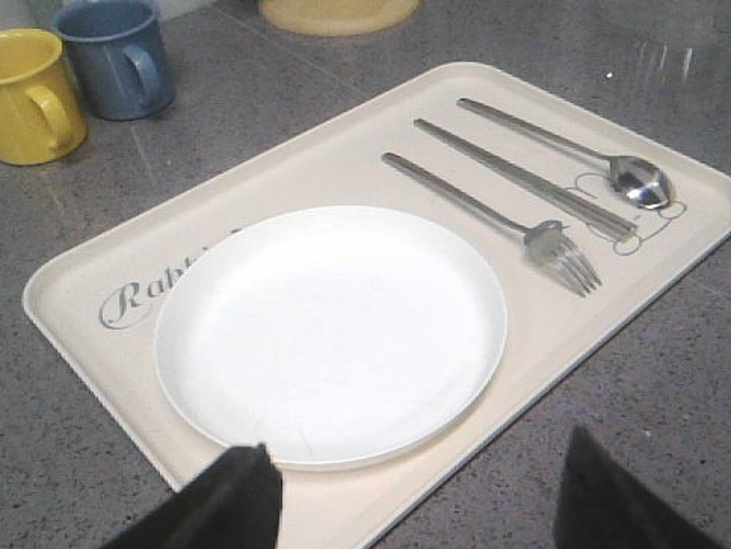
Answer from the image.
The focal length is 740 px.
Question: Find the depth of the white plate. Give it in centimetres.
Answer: 40.4 cm

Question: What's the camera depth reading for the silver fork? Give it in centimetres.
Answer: 43.5 cm

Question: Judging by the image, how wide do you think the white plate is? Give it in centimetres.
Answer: 18.1 cm

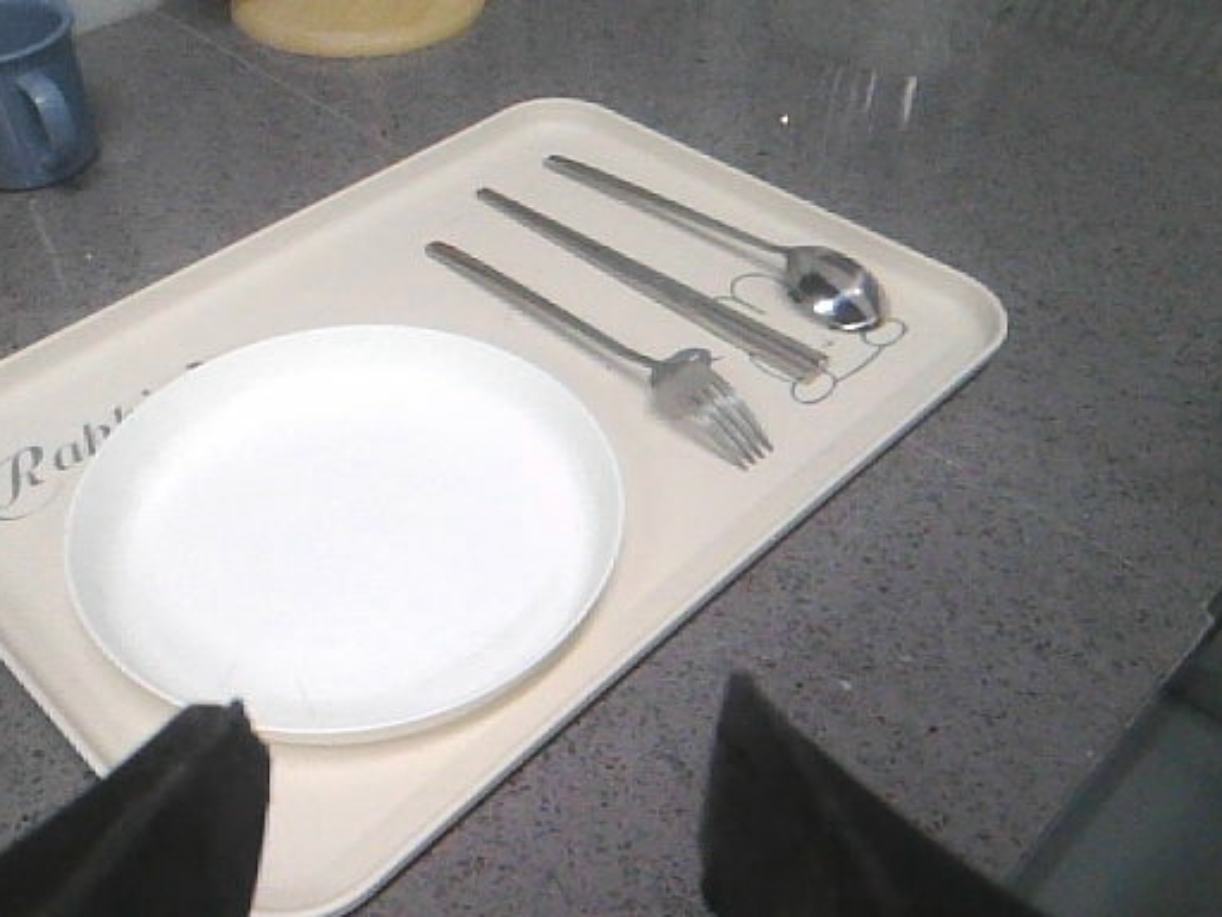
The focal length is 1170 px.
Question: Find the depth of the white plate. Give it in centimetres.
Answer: 40.4 cm

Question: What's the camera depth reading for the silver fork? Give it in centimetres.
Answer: 43.5 cm

